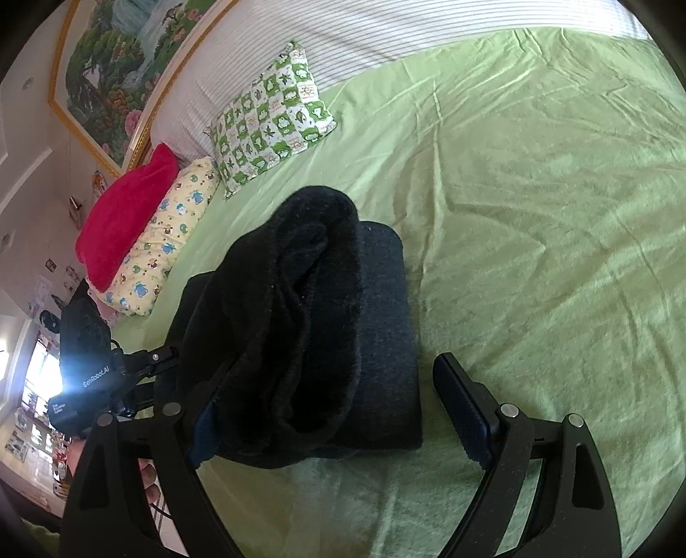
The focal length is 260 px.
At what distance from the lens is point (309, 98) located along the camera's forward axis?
40.1 centimetres

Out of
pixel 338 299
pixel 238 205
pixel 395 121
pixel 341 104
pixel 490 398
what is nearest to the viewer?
pixel 490 398

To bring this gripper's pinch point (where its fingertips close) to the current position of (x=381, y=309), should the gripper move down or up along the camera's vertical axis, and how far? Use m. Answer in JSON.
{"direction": "up", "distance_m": 0.025}

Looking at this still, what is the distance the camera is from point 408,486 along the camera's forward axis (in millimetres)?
85

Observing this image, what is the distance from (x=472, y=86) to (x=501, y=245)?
28.8 centimetres

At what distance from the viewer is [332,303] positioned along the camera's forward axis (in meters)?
0.10

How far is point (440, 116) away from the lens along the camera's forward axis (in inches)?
10.37

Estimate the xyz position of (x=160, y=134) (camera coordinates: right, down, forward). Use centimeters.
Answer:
(-56.1, -46.4, 58.5)

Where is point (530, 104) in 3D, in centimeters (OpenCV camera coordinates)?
(18.9, -17.7, 16.4)

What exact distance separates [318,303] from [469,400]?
6.7 cm

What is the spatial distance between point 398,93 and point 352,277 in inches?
15.83

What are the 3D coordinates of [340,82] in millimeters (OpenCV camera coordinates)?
(1, -406, 420)

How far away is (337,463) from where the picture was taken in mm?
118

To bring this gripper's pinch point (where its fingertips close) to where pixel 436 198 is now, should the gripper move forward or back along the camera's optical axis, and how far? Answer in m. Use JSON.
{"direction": "forward", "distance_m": 0.059}

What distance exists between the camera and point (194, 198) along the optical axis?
2.031 feet

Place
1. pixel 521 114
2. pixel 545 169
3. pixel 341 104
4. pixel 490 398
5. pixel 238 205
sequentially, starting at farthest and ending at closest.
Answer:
pixel 238 205
pixel 341 104
pixel 521 114
pixel 545 169
pixel 490 398

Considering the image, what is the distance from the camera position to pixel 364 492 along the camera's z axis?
0.316 ft

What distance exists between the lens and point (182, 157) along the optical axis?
2.130ft

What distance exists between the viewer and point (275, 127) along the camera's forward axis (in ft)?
1.43

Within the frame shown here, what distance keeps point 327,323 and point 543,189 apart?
15.2 cm

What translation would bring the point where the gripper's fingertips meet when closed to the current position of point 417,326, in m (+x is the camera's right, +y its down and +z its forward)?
(0.040, -0.013, 0.007)

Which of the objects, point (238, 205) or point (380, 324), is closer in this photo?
point (380, 324)

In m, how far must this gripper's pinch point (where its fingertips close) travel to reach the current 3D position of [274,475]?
0.10

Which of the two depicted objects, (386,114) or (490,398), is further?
(386,114)

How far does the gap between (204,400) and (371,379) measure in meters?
0.06

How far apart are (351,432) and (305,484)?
2.94 inches

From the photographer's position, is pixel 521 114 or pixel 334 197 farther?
pixel 521 114
